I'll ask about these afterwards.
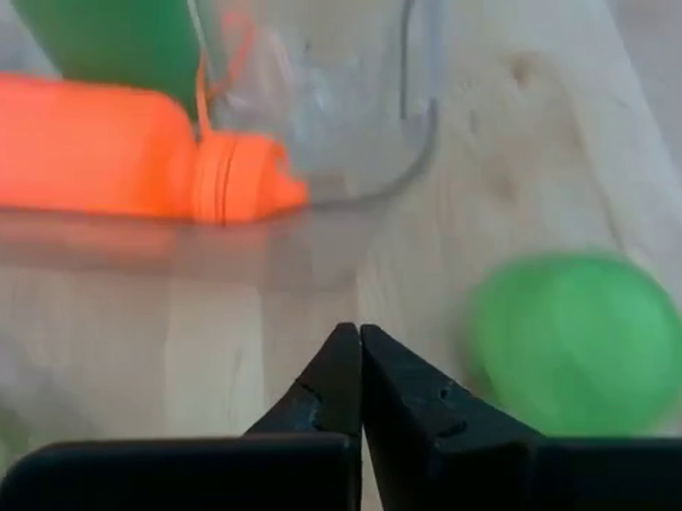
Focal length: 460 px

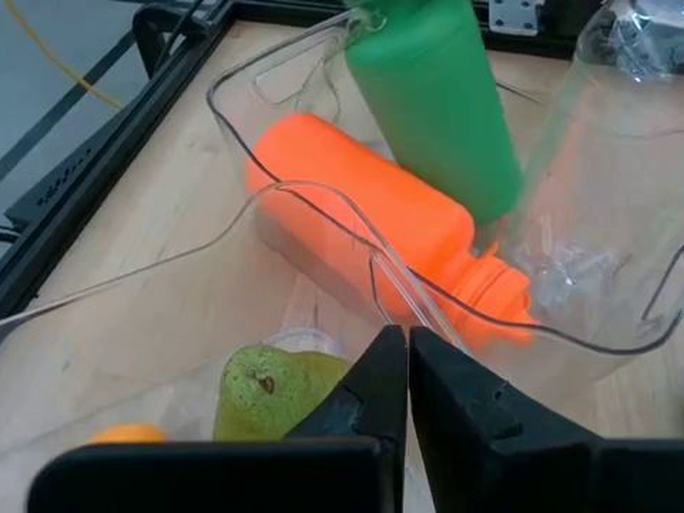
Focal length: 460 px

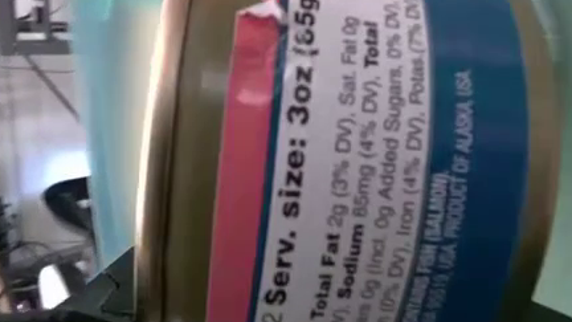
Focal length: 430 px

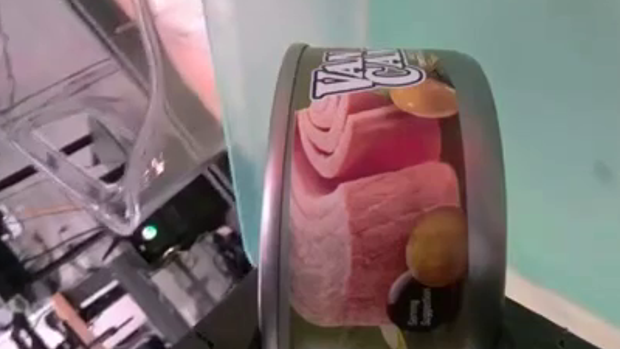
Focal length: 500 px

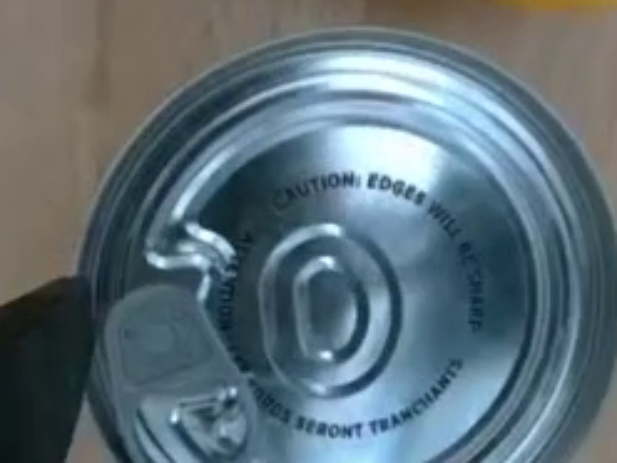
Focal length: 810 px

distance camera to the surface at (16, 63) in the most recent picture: 14.5cm
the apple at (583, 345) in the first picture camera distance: 15.4cm
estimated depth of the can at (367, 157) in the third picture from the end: 5.8cm
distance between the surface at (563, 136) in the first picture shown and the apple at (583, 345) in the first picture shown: 16.0cm
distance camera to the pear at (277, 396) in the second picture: 16.2cm
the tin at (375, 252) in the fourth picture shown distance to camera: 7.4cm
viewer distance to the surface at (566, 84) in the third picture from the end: 12.4cm
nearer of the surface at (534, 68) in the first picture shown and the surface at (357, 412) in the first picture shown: the surface at (357, 412) in the first picture shown
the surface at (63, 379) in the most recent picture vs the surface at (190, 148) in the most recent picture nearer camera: the surface at (63, 379) in the most recent picture
